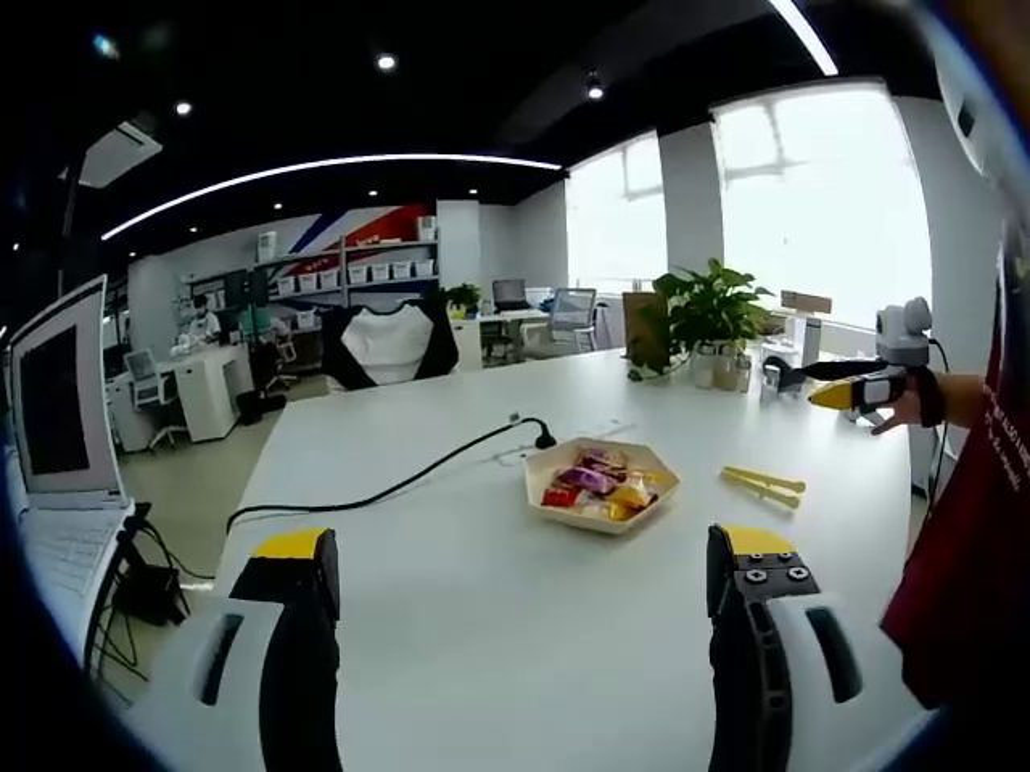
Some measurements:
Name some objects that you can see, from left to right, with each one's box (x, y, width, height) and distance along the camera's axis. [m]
- white storage bin: [299, 273, 20, 20], 3.877 m
- white storage bin: [320, 269, 20, 21], 3.994 m
- green potted plant: [444, 283, 37, 35], 3.133 m
- white cabinet: [451, 320, 32, 52], 2.834 m
- black office chair: [480, 322, 33, 41], 4.003 m
- laptop: [492, 280, 39, 34], 3.305 m
- white office chair: [520, 288, 77, 71], 2.835 m
- wrapped candy: [542, 484, 36, 24], 0.417 m
- wrapped candy: [557, 466, 59, 29], 0.411 m
- wrapped candy: [608, 471, 44, 39], 0.363 m
- green potted plant: [653, 259, 118, 129], 0.816 m
- yellow tongs: [721, 466, 85, 42], 0.384 m

